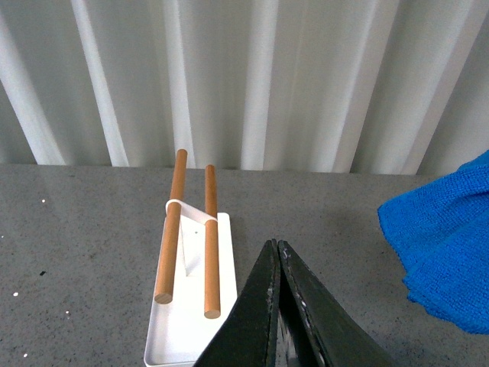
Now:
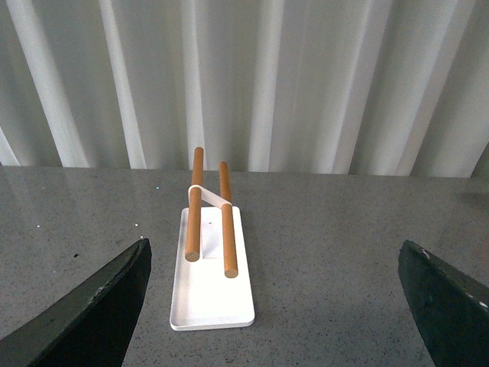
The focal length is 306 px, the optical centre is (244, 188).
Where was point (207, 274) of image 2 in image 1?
[189, 298]
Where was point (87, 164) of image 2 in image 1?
[63, 162]
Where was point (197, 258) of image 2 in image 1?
[169, 301]
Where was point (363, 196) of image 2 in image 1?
[366, 200]
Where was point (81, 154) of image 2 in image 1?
[56, 152]
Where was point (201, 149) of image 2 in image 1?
[184, 151]
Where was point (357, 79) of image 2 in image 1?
[363, 69]
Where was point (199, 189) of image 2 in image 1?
[177, 204]
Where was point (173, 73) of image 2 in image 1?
[156, 61]
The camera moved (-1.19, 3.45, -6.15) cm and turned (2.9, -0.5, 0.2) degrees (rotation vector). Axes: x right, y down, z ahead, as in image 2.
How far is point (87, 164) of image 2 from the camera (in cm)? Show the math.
Same point in image 1: (63, 162)
Lens distortion: small
With the camera's turn undone = (63, 162) rotated by (-2.9, 0.5, -0.2) degrees = (67, 178)
Shift in x = 67 - 87 = -20 px
Pixels from centre = 67 - 244 = -177 px
Depth = (focal length · move right - pixels from centre · move ahead) / shift = (306 · (-1.19) - (-177) · (-6.15)) / (-20) = (-364.14 - 1088.55) / (-20) = -1452.69 / (-20) = 72.6 cm
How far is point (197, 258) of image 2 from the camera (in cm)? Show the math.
Same point in image 1: (169, 301)
Lens distortion: small
With the camera's turn undone = (169, 301) rotated by (-2.9, 0.5, -0.2) degrees = (171, 319)
Shift in y = 319 - 258 = 61 px
Pixels from centre = 319 - 188 = 131 px
Depth = (focal length · move down - pixels from centre · move ahead) / shift = (306 · 3.45 - 131 · (-6.15)) / 61 = (1055.7 - (-805.65)) / 61 = 1861.35 / 61 = 30.5 cm
